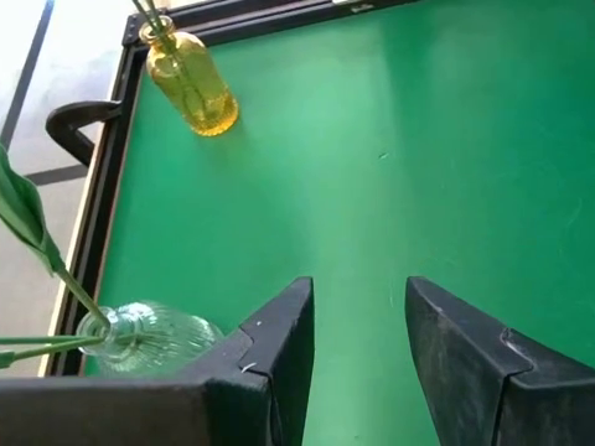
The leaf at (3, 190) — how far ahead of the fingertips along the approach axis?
Looks like 6.5cm.

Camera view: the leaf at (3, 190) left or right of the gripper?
Pretty sure it's left.

